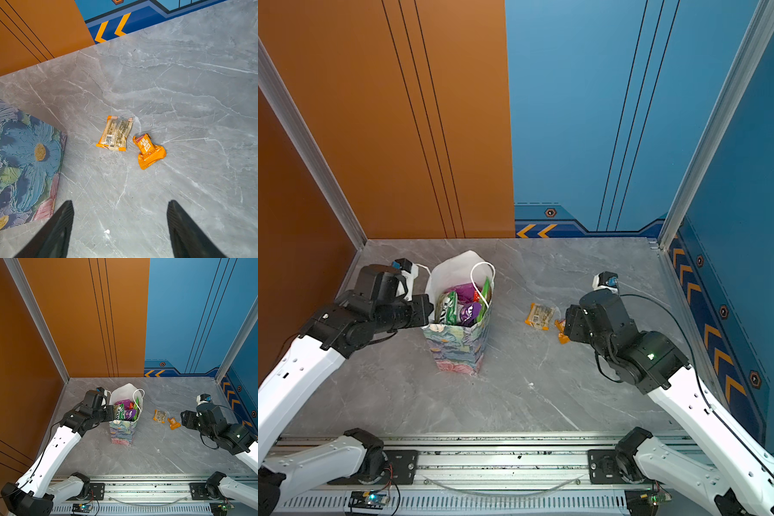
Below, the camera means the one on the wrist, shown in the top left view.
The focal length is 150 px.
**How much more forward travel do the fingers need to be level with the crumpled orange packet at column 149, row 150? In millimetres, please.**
218

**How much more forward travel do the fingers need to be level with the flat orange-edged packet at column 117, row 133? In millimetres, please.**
265

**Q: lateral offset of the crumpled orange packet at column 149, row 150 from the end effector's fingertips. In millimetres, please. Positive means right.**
74

